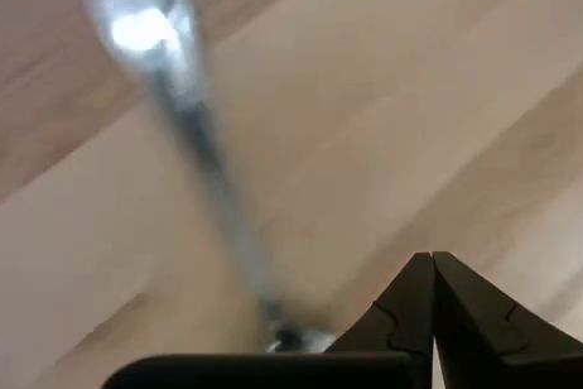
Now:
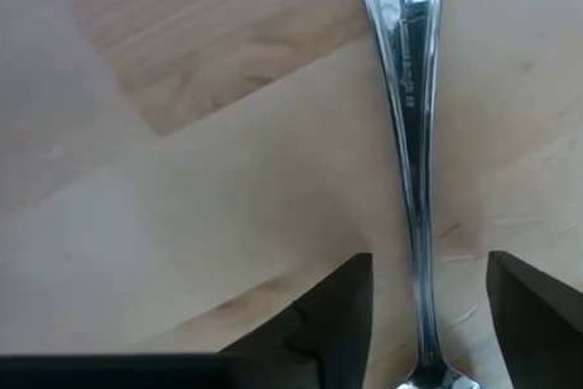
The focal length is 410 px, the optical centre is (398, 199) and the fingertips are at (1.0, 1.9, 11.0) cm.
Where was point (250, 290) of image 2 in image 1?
[114, 315]
